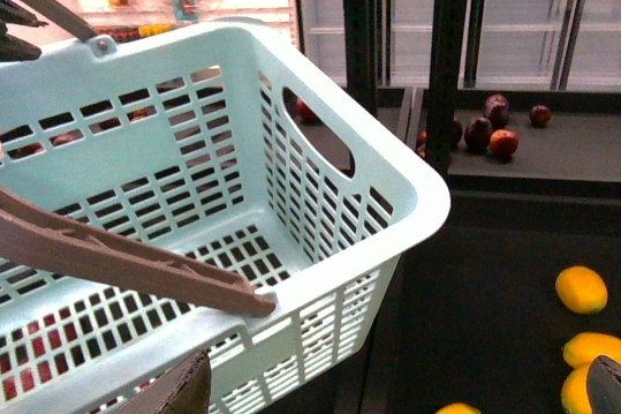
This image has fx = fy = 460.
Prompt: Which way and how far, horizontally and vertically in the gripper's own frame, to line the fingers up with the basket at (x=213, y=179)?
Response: 152 millimeters left and 80 millimeters down

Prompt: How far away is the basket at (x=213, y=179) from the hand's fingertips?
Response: roughly 390 millimeters

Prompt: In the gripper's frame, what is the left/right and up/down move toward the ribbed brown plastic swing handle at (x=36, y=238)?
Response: 106 millimeters left and 9 millimeters up

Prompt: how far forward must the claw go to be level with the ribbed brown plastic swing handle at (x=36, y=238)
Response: roughly 46 millimeters

